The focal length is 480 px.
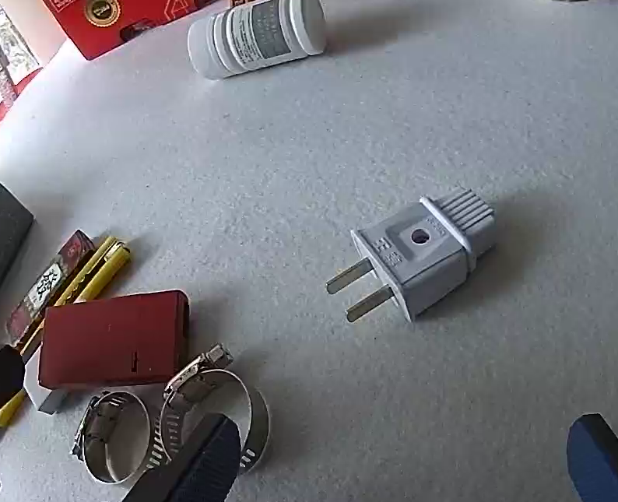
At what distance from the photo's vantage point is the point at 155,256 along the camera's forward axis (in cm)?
20.8

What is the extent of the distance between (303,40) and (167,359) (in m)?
0.166

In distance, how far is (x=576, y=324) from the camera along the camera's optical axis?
127 mm

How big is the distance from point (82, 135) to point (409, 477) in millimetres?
304

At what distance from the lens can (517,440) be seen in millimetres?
116

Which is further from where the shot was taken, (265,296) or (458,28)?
(458,28)

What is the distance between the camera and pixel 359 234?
0.492 feet

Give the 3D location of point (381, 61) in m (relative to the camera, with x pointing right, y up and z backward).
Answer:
(0.034, 0.096, -0.228)

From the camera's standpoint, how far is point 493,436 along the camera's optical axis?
0.120 metres

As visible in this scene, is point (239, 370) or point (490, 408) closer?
point (490, 408)

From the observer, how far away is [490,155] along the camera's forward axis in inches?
6.77

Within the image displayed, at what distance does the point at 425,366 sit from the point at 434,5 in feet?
0.695

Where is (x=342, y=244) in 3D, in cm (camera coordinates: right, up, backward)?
(1.2, 0.2, -17.5)

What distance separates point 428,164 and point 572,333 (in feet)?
0.280

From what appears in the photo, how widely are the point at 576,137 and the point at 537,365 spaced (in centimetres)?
9.5

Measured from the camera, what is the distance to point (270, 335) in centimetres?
16.4

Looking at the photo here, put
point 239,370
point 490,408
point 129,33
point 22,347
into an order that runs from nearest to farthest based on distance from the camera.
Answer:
point 490,408 → point 239,370 → point 22,347 → point 129,33

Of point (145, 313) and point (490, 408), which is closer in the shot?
point (490, 408)

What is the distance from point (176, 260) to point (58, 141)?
200 mm

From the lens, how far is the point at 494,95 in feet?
0.623

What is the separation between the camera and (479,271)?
14.8 centimetres

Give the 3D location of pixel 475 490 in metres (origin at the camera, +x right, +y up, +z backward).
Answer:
(0.043, -0.066, -0.114)

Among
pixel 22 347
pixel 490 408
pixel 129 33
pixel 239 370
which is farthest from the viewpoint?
pixel 129 33
